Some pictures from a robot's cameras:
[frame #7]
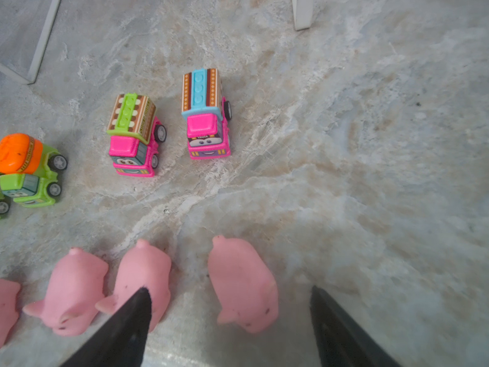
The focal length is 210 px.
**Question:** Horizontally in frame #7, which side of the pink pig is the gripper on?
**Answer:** Right.

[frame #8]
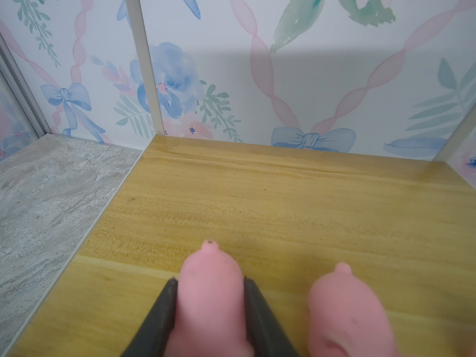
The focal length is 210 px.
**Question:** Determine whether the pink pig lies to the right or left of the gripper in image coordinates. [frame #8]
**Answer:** Right.

